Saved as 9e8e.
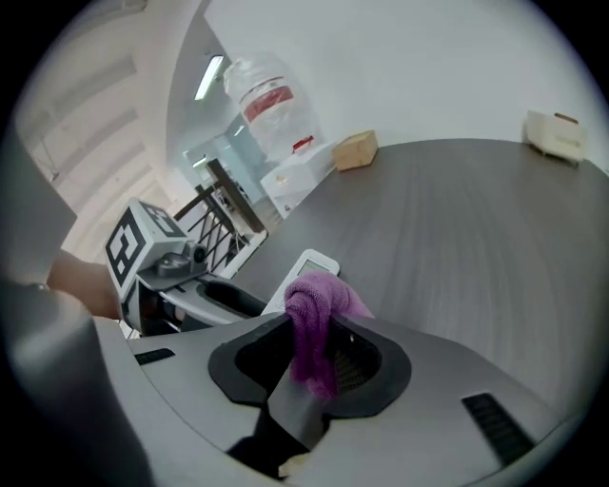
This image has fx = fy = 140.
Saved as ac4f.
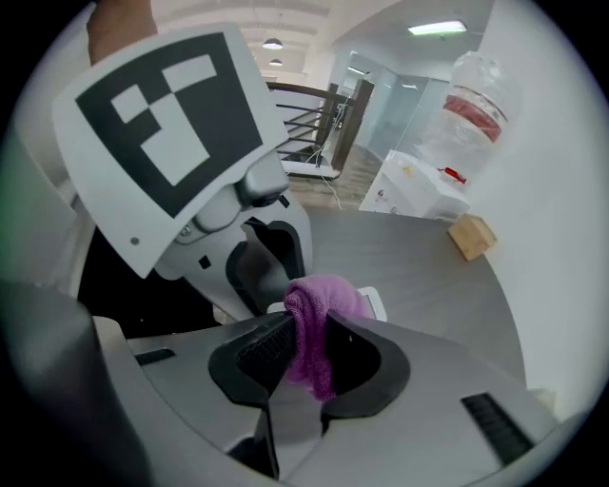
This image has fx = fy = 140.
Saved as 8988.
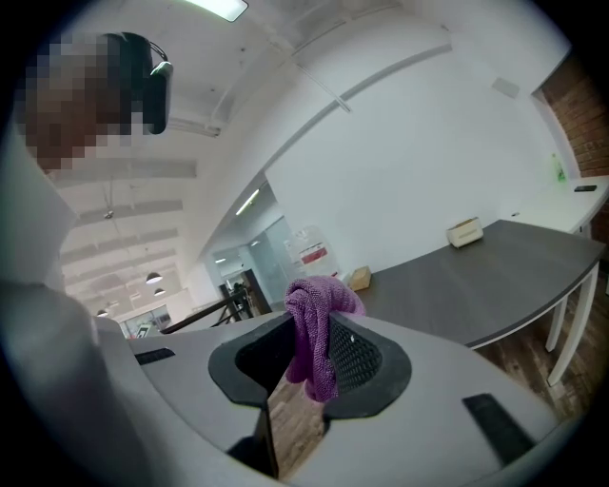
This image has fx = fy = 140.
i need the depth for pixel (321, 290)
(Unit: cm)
approximately 10.5 centimeters
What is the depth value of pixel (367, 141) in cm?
approximately 90.8 centimeters
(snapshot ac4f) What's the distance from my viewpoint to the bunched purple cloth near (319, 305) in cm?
approximately 8.6 centimeters
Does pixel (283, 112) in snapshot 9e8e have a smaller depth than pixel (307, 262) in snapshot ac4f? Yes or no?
no
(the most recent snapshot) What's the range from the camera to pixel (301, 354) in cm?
approximately 9.2 centimeters
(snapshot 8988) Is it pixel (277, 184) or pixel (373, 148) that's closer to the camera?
pixel (373, 148)
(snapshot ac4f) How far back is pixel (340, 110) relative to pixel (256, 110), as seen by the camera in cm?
approximately 132.7 centimeters
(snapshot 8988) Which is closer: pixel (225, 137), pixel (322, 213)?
pixel (322, 213)
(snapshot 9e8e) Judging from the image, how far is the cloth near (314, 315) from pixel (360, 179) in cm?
approximately 36.0 centimeters
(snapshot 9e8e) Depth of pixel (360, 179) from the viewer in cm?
approximately 35.2 centimeters
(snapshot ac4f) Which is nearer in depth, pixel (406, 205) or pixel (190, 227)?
pixel (190, 227)
